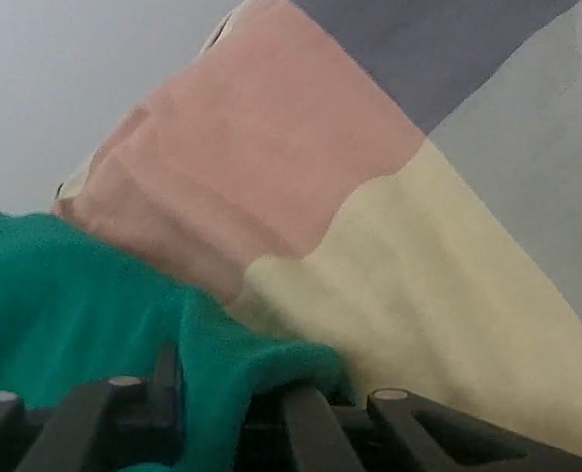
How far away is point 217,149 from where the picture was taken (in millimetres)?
225

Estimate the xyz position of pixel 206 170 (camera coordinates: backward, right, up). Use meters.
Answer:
(-0.224, -0.033, 0.026)

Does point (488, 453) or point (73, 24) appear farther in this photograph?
point (73, 24)

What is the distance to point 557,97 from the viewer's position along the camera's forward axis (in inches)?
5.45

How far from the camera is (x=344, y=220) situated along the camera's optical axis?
175mm

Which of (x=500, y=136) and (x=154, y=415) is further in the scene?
(x=500, y=136)

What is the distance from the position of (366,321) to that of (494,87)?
0.08m

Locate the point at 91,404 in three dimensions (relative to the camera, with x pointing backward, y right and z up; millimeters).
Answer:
(-87, -32, -28)

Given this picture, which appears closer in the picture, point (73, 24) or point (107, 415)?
point (107, 415)

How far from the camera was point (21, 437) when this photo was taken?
8.1 cm

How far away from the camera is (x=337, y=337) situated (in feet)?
0.51

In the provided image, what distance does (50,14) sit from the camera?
3.962 ft

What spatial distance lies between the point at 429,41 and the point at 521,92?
0.05 metres

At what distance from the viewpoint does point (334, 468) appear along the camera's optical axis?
72mm

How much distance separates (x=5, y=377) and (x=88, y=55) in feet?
4.16

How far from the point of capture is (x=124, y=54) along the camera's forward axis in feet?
4.30

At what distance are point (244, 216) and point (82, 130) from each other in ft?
4.37
